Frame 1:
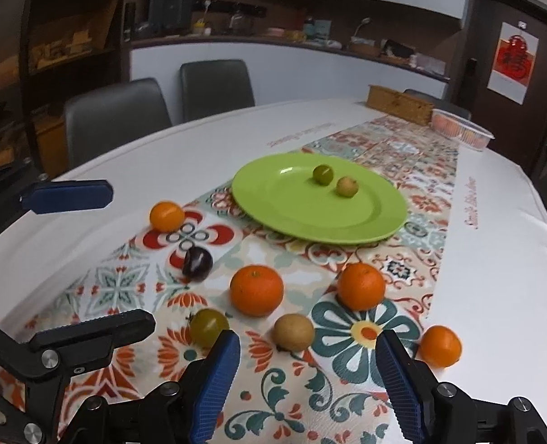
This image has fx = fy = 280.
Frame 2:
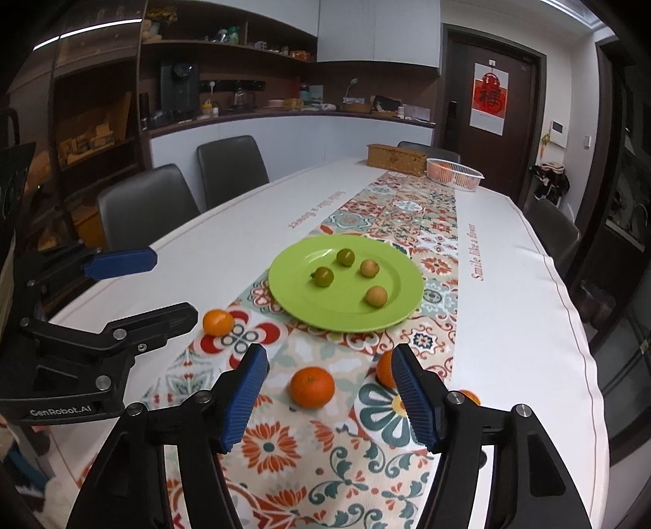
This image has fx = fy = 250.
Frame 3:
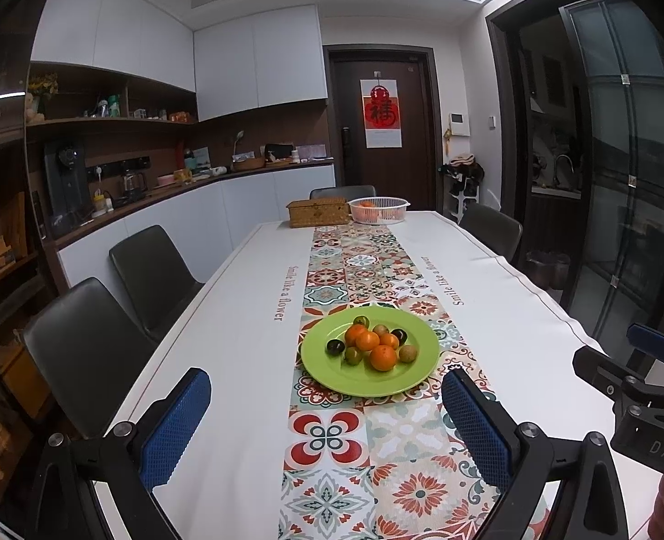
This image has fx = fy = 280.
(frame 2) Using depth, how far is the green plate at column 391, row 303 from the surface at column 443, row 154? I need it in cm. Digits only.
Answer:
119.6
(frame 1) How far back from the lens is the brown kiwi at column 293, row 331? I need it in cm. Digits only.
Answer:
17.2
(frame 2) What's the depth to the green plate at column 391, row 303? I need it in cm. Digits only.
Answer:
31.7
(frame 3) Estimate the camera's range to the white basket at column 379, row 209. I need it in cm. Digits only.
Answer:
109.6
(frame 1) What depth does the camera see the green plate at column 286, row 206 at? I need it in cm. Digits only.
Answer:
32.7
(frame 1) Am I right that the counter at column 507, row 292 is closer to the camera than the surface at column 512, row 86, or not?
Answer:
Yes.
